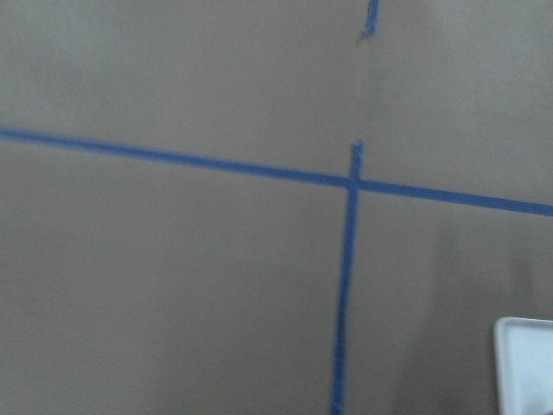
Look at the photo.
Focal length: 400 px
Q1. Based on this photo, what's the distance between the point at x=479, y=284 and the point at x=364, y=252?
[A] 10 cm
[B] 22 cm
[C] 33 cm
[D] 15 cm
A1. A

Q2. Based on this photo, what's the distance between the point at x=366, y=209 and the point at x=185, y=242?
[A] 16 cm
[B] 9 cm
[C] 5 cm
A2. A

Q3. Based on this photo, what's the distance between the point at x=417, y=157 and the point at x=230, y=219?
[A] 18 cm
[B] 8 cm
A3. A

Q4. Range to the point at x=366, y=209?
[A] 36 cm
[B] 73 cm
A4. A

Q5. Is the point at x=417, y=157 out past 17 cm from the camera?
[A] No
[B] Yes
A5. B

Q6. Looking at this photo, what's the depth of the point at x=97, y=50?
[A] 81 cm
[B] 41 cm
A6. B

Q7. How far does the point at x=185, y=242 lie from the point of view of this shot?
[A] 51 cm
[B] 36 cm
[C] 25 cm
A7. B

